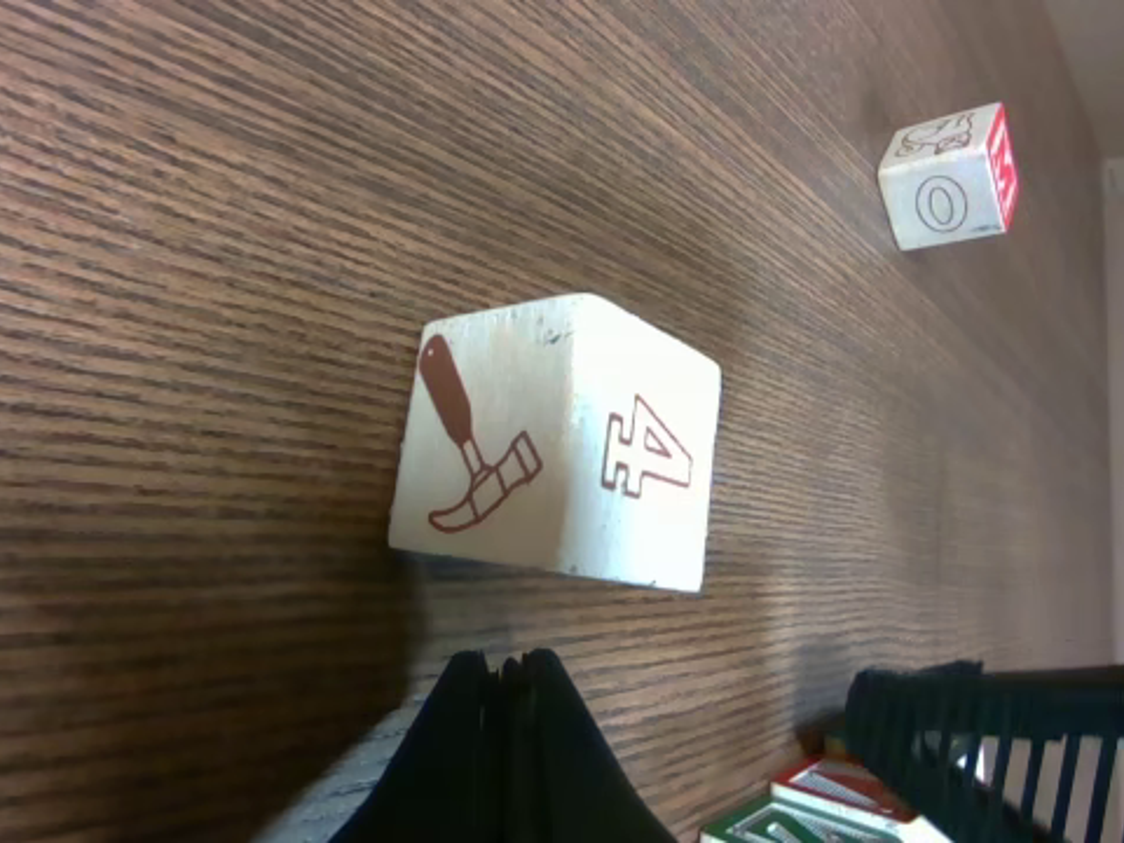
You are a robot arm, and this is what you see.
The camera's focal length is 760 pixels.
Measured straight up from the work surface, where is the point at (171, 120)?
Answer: 0.000 m
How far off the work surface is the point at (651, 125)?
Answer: 0.000 m
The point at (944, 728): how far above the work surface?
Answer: 0.036 m
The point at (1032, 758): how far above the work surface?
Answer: 0.051 m
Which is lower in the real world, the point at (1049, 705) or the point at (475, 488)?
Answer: The point at (475, 488)
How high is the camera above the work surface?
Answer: 0.081 m
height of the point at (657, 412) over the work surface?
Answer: 0.030 m
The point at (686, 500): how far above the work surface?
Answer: 0.030 m
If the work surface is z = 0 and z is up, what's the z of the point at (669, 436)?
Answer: 0.030 m
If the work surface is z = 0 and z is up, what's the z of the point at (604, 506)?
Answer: 0.030 m
